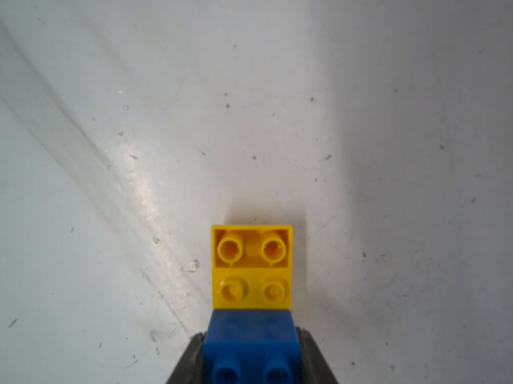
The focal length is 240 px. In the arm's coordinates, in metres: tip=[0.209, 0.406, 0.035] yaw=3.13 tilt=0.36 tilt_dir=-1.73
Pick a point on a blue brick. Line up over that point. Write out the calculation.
Blue brick: at (251, 370)
Going straight down, the gripper lands at: (250, 347)
Error right in the image: about -0.001 m
Error up in the image: about 0.006 m (as if seen from straight overhead; perspective puts the point's pixel below the landing spot)
Image right, in the arm's axes = (cos(yaw), sin(yaw)) = (cos(3.13), sin(3.13)) = (-1.000, 0.012)
Image up, in the arm's axes = (-sin(yaw), cos(yaw)) = (-0.012, -1.000)
Move = error right * image right + error up * image up = -0.001 * (-1.000, 0.012) + 0.006 * (-0.012, -1.000) = (0.001, -0.006) m
Target = tip + move = (0.209, 0.406) + (0.001, -0.006) = (0.210, 0.400) m
Distance to move = sqrt(0.001^2 + (-0.006)^2) = 0.006 m
Lined up before moving (within 0.02 m)? 0.006 < 0.02, so yes
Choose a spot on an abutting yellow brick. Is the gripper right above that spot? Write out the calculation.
Abutting yellow brick: at (253, 267)
Going straight down, the gripper lands at: (250, 347)
Error right in the image: about 0.001 m
Error up in the image: about 0.031 m
Image right, in the arm's axes = (cos(yaw), sin(yaw)) = (cos(3.13), sin(3.13)) = (-1.000, 0.012)
Image up, in the arm's axes = (-sin(yaw), cos(yaw)) = (-0.012, -1.000)
Move = error right * image right + error up * image up = 0.001 * (-1.000, 0.012) + 0.031 * (-0.012, -1.000) = (-0.001, -0.031) m
Target = tip + move = (0.209, 0.406) + (-0.001, -0.031) = (0.208, 0.375) m
Distance to move = sqrt((-0.001)^2 + (-0.031)^2) = 0.031 m
Lined up (within 0.02 m)? 0.031 >= 0.02, so no
